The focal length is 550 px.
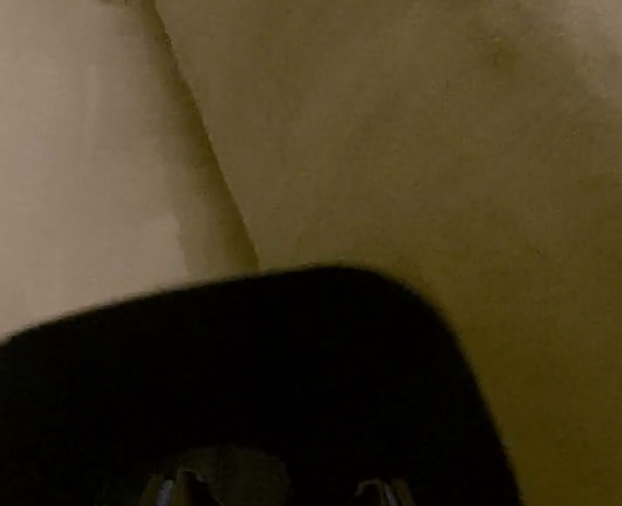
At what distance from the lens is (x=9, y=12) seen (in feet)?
2.13

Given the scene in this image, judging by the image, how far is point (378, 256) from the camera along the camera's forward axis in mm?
266

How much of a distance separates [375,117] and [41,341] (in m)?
0.17

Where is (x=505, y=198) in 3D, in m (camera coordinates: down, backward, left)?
(-0.022, -0.189, -0.071)

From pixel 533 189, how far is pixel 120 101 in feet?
1.77

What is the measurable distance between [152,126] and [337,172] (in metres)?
0.37

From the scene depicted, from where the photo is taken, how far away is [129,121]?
0.59 meters

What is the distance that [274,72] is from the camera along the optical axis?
1.113 ft

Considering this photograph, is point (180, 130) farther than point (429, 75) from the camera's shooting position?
Yes

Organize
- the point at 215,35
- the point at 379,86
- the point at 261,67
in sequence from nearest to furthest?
1. the point at 379,86
2. the point at 261,67
3. the point at 215,35

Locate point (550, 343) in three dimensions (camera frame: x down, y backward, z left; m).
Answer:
(0.029, -0.177, -0.085)

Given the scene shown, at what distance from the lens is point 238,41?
385 mm

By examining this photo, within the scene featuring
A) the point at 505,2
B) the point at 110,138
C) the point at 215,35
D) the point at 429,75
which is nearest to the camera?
the point at 505,2

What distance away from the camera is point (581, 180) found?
0.16m

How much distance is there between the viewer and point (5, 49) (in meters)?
0.61

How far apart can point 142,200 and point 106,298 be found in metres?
0.11

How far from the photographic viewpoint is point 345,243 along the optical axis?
0.968 ft

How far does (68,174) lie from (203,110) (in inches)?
6.65

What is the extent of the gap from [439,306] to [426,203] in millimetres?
44

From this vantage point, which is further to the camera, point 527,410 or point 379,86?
point 379,86

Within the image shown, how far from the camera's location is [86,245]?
0.50 meters

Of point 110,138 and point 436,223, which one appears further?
point 110,138

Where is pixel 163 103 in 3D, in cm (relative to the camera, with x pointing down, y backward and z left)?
(-18.1, -60.9, 17.0)
